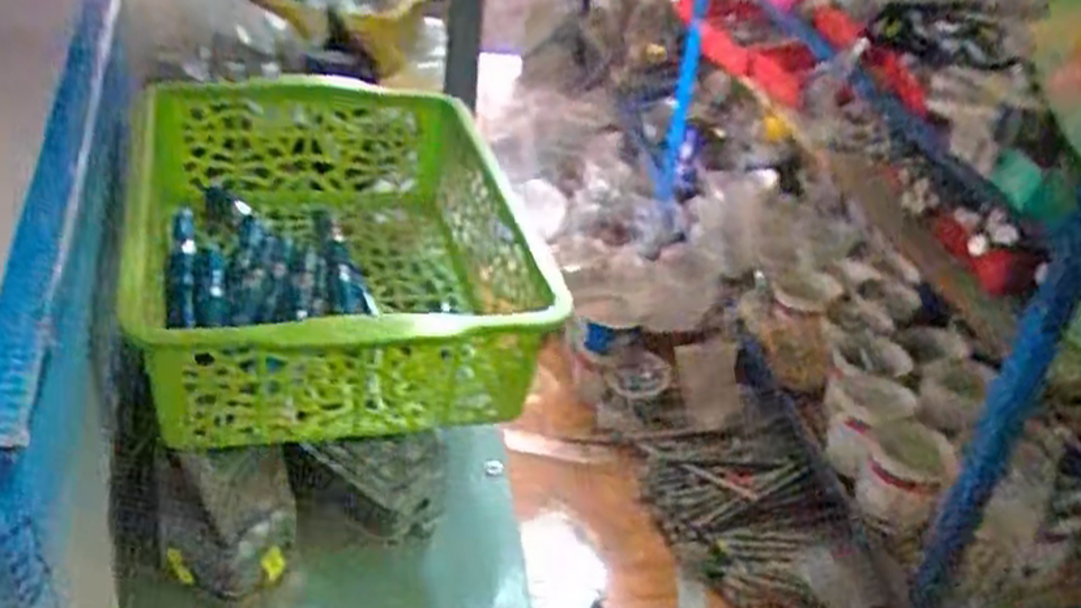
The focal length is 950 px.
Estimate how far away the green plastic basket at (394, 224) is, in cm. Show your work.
Edge pixels: (117, 299), (572, 299)
Physical size: about 27.4 cm
Size in pixels = 572 - 117 = 455 px
Depth = focal length * physical size / size in pixels = 950 * 27.4 / 455 = 57.2 cm
